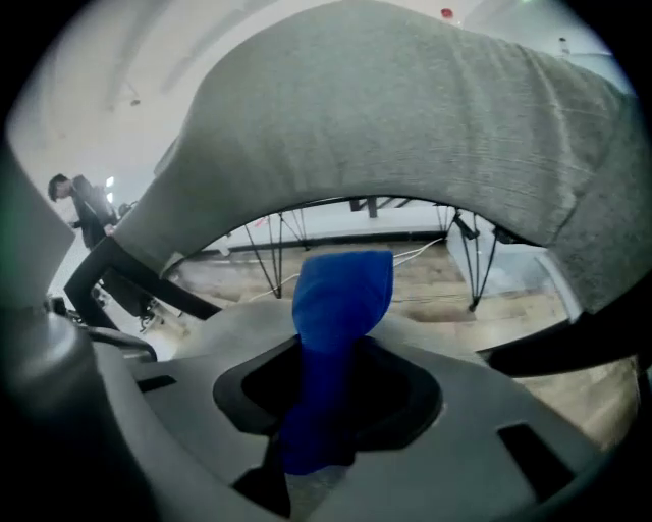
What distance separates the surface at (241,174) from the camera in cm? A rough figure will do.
17
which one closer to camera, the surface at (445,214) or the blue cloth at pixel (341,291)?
blue cloth at pixel (341,291)
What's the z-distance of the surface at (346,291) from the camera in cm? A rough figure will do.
10
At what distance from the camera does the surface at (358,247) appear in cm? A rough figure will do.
92
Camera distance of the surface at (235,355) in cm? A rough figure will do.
15
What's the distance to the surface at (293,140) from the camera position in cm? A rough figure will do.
14
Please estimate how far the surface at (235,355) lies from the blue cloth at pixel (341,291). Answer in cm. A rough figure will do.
16
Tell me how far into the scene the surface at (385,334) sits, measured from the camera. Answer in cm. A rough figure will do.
14
